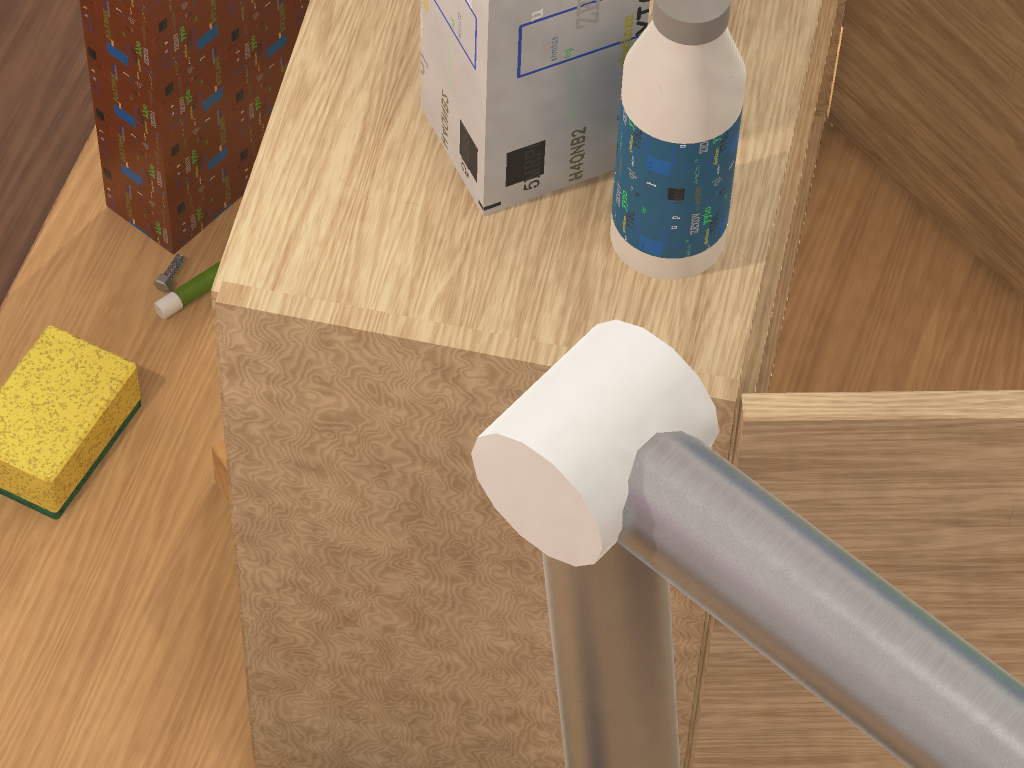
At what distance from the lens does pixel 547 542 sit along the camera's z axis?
115.0 cm

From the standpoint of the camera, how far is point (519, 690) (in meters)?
1.543

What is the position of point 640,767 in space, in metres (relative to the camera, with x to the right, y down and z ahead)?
(0.051, 0.153, 1.274)

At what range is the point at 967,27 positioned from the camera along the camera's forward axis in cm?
175.9

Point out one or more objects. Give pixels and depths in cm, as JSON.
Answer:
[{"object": "sponge", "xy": [61, 418], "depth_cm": 175.0}, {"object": "bottle", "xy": [677, 140], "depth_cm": 127.0}]

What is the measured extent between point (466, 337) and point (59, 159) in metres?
1.687

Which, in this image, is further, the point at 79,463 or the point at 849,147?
the point at 849,147

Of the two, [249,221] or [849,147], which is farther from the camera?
[849,147]

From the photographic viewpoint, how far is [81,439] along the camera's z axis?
1744 mm

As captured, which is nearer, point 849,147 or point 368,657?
point 368,657

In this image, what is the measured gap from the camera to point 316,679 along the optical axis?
5.177ft

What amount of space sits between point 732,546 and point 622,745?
17.7 cm

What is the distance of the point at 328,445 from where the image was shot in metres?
1.403

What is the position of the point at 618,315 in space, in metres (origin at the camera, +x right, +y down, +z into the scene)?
(0.045, -0.029, 1.334)

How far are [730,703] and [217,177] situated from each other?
52.4 cm

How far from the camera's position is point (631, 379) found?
1129 millimetres

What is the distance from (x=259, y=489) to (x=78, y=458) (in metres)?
0.328

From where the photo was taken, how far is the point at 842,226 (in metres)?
1.891
